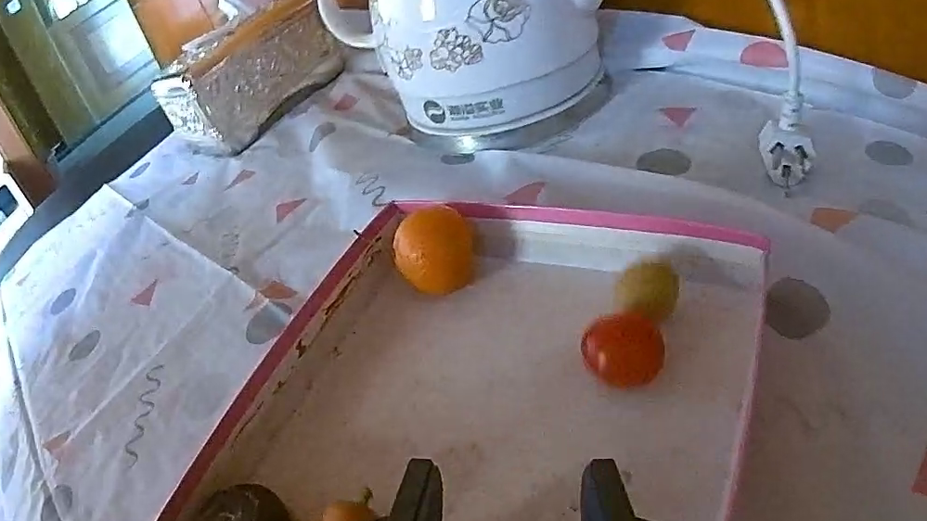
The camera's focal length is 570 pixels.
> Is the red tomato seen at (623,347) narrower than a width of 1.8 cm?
no
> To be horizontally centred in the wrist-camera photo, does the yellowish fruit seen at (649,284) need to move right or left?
left
